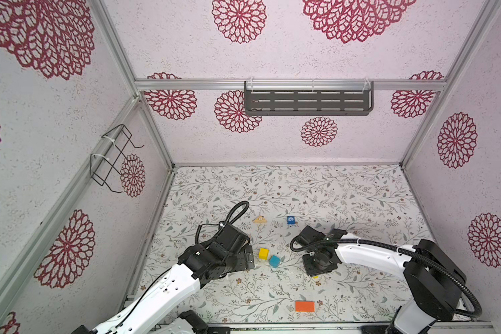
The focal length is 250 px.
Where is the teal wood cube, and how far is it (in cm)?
(274, 261), 92.4 cm
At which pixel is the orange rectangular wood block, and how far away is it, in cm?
(300, 306), 82.0 cm
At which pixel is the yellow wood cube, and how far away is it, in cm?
(263, 253), 91.3 cm
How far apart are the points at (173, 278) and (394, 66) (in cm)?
99.3
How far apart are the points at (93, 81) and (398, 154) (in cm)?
128.7
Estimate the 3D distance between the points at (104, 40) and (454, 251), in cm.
144.2
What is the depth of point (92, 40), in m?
0.75
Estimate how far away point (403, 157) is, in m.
1.25
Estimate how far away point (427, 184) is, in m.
1.12
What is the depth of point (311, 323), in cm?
79.1
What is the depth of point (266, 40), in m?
0.85
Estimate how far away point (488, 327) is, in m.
0.79
